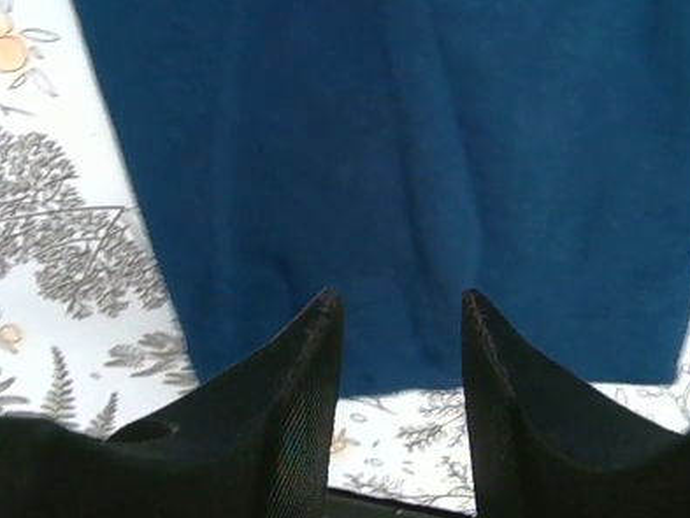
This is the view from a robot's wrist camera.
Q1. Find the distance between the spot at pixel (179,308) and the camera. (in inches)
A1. Approx. 10.2 inches.

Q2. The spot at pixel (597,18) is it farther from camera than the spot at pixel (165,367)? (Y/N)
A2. N.

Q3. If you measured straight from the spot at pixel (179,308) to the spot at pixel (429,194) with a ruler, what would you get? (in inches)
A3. Approx. 3.9 inches.

